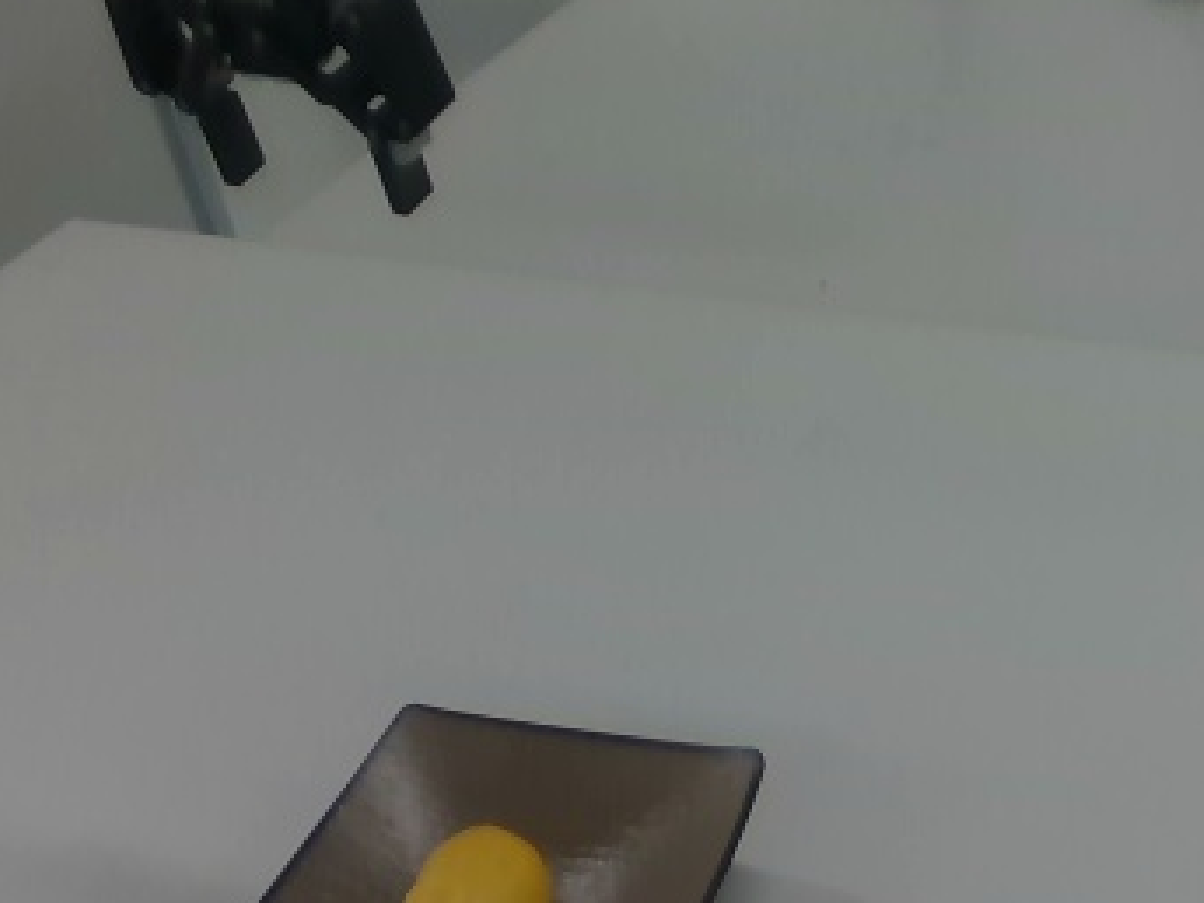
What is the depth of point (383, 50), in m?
0.824
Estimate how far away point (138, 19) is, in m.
0.882
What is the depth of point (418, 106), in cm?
84.7
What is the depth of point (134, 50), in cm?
89.7
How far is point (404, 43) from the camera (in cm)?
83.3
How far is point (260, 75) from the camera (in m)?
0.870
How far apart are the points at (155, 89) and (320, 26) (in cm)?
11.2
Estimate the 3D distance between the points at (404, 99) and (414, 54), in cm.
1.9
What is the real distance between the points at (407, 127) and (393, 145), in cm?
2.2
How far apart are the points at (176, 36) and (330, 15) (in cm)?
10.9
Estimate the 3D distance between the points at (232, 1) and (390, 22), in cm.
7.1
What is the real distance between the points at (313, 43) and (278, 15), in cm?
1.7
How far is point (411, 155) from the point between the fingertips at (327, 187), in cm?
6.2
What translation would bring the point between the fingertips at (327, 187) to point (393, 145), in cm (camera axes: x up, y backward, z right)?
1.2, 5.0, 3.7
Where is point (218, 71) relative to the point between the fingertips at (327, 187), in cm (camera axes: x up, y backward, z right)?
4.5, 2.8, -4.0
